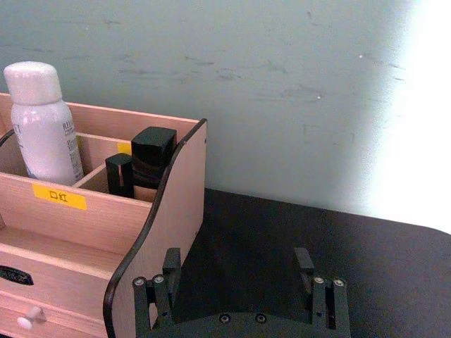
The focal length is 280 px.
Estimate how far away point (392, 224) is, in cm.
38.0
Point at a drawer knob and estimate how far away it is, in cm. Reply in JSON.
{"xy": [25, 322], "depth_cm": 20.5}
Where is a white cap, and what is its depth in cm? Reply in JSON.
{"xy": [32, 81], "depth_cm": 20.7}
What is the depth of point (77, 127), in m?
0.33
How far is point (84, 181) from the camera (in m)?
0.24
